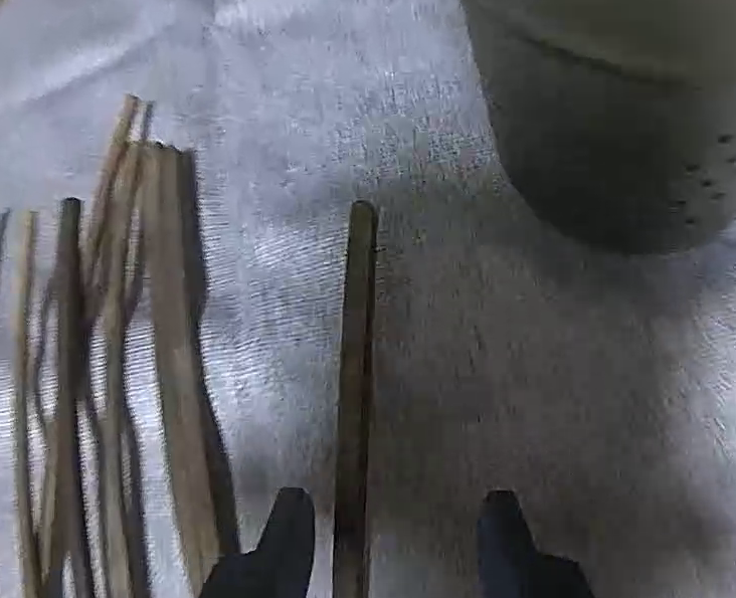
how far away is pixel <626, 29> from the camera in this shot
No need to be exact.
Around 8 cm.
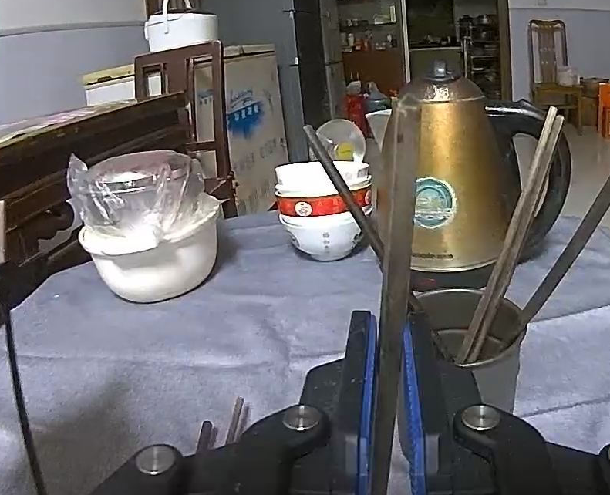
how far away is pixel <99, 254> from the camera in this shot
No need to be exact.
Around 51 cm.
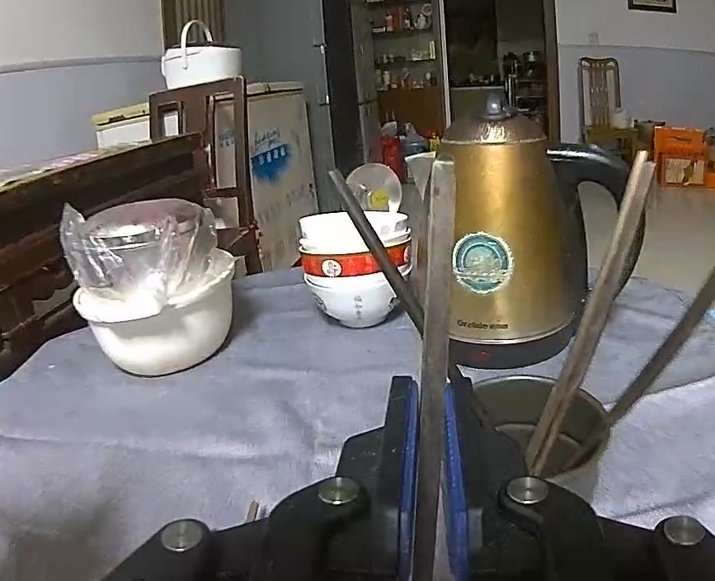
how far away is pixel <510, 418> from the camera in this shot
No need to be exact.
Around 25 cm.
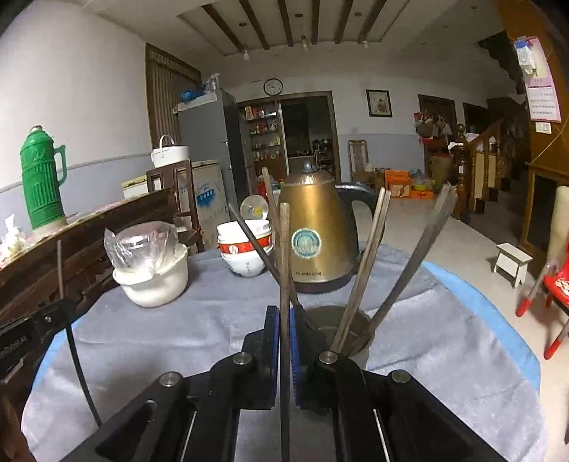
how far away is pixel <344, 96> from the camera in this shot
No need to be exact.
Around 389 cm.
